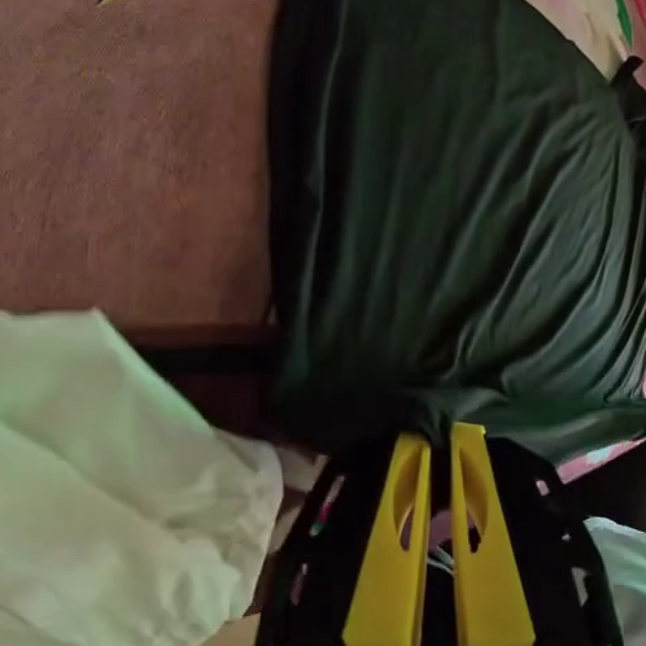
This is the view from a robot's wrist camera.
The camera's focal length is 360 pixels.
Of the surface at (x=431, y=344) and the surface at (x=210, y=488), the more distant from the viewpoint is the surface at (x=431, y=344).
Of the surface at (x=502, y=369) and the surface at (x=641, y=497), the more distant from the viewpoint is the surface at (x=641, y=497).
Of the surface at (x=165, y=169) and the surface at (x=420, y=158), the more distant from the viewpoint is the surface at (x=420, y=158).
